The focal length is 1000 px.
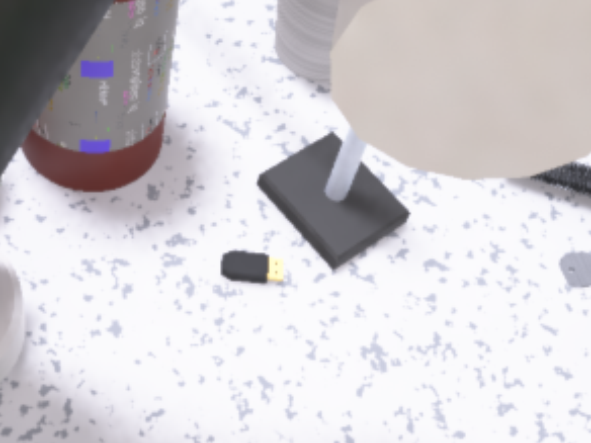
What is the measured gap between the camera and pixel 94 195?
59.0 centimetres

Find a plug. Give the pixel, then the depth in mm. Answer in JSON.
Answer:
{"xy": [251, 268], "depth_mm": 572}

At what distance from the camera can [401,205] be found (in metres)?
0.610

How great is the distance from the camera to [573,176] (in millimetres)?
638

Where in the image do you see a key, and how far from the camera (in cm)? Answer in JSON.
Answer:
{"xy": [589, 268], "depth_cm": 62.5}

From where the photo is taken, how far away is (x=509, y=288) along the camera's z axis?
0.610m

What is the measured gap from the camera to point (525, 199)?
2.130 feet

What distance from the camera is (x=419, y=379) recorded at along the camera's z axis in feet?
1.855

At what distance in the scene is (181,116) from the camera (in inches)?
24.94

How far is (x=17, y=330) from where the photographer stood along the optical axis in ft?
1.645
